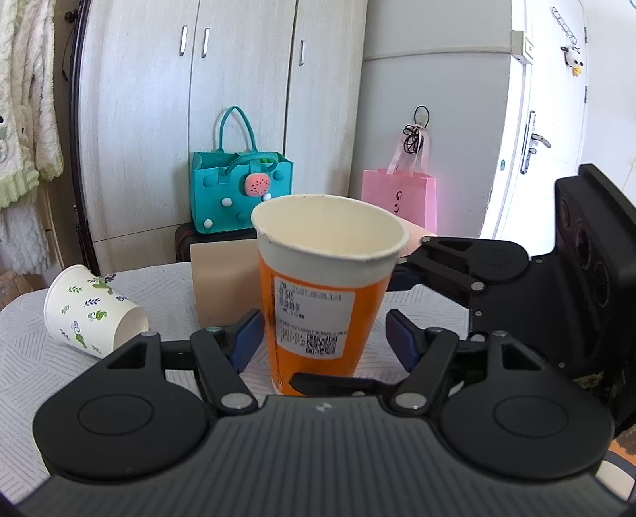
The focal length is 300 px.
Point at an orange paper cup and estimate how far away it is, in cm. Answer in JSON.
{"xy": [325, 263], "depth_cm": 12.7}
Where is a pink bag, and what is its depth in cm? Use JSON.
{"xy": [402, 189], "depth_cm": 98.5}
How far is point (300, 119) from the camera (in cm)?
103.6
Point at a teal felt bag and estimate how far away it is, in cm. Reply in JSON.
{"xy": [228, 183], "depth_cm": 76.5}
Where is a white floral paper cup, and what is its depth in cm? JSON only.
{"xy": [87, 316], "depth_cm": 16.9}
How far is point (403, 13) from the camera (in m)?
0.875
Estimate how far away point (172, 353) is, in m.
0.088
